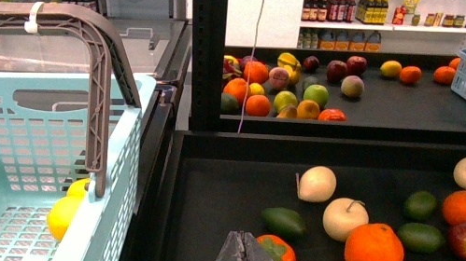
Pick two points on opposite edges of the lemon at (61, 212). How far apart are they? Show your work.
Physical size ≈ 5.0 cm
Edges: (51, 233), (71, 195)
Size in pixels = √((71 - 51)² + (233 - 195)²) = 43 px
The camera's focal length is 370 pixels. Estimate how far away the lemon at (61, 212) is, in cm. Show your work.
Distance from the camera = focal length × physical size / size in pixels = 370 × 5.0 / 43 = 43.0 cm
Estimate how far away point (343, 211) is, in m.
0.712
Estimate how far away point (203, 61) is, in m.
0.862
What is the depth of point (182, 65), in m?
1.145
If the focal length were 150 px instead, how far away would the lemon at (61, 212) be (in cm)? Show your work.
Distance from the camera = focal length × physical size / size in pixels = 150 × 5.0 / 43 = 17.4 cm
